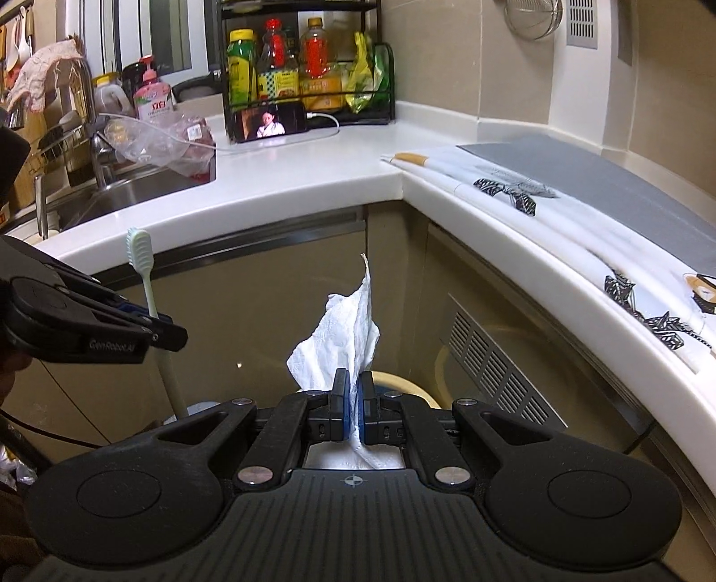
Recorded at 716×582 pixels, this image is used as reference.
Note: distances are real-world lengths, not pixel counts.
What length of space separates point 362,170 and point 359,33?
50.5cm

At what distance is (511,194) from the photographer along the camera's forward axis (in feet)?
0.99

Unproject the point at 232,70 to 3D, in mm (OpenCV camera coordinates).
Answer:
(-285, -517, 583)

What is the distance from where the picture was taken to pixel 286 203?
0.38 meters

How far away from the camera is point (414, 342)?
582 millimetres

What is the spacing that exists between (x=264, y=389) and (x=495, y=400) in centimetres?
38.6

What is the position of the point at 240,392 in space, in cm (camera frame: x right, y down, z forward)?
(-20.9, 16.2, 55.0)

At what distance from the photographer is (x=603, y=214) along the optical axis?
1.019ft

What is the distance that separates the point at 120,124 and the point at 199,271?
501 millimetres

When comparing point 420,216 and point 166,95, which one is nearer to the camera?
point 420,216

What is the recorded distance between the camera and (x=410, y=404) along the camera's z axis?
0.09 meters

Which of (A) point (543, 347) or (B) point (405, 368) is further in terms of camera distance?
(B) point (405, 368)

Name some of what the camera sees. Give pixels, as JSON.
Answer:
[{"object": "white paper towel", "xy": [344, 331]}]

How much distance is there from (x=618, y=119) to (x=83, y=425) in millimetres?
1268

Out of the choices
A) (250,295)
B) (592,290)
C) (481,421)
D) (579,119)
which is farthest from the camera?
(579,119)

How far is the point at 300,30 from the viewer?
63.9 cm

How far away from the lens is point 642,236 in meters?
0.27

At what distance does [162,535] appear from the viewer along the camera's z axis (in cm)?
3.6
